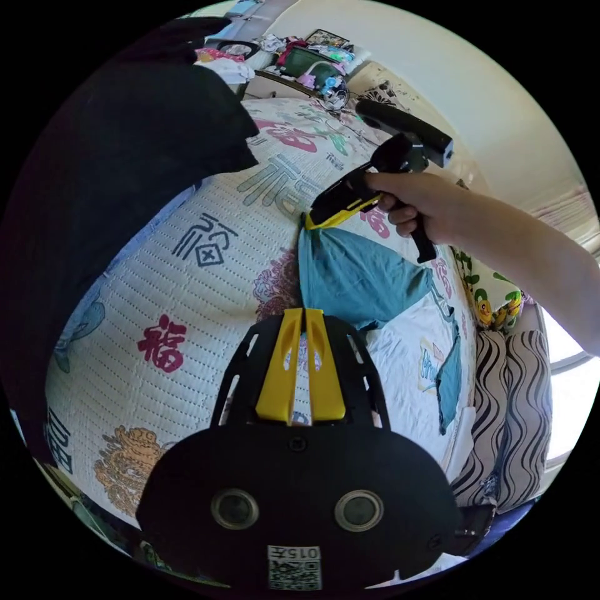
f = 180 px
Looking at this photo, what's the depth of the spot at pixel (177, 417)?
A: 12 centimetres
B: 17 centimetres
A
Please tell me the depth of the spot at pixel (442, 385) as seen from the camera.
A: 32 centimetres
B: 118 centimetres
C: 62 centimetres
A
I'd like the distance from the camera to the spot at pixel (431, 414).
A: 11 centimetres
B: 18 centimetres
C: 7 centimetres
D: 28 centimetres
D
